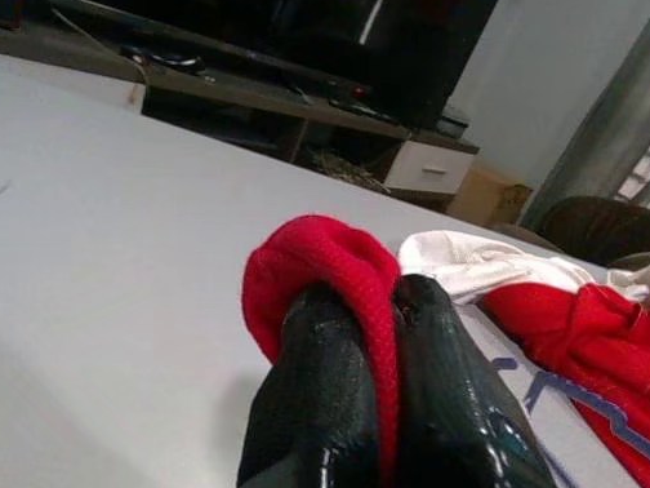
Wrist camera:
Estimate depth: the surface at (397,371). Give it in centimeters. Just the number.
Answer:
6.7
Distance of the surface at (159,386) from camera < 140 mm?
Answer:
No
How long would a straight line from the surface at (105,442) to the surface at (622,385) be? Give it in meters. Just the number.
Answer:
0.356
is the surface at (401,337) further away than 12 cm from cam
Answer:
No
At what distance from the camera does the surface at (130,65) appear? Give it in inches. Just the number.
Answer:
45.4
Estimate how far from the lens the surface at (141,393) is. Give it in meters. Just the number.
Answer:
0.247
